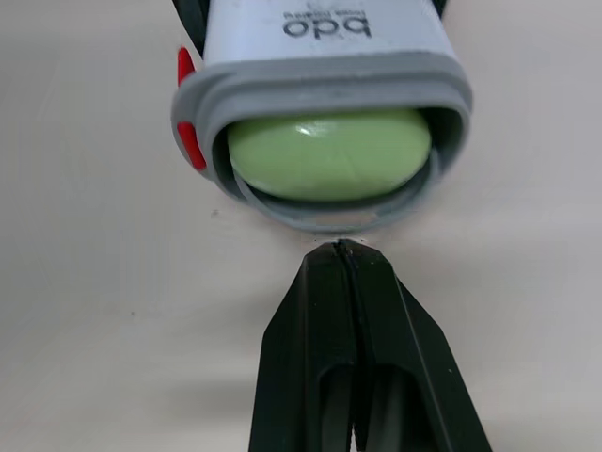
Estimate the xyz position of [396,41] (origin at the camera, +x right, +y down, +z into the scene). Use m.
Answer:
(0.020, -0.039, 0.077)

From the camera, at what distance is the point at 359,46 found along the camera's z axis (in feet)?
0.255

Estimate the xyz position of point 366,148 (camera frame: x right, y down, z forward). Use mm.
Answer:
(13, -16, 77)

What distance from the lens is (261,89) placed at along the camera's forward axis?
0.074m

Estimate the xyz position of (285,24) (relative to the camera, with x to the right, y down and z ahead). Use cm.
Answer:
(-0.4, -4.4, 8.0)

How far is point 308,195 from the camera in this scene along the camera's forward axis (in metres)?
0.081

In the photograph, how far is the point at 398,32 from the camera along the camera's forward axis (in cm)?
7.9

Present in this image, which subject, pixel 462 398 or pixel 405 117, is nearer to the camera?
pixel 462 398

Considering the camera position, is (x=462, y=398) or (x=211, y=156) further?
(x=211, y=156)

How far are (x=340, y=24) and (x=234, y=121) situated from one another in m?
0.032

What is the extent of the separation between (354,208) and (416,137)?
2.0 centimetres

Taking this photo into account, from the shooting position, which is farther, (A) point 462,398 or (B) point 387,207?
(B) point 387,207

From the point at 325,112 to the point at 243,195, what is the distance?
0.099 feet

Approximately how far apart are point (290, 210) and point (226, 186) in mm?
18

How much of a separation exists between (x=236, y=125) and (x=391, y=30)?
0.040 m

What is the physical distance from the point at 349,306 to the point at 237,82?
0.049m

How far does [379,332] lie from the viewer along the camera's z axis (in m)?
0.061

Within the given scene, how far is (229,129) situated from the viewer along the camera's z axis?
0.265 ft

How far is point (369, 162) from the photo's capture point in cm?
7.8

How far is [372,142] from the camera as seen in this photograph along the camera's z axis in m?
0.077

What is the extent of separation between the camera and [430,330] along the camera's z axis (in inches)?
2.52
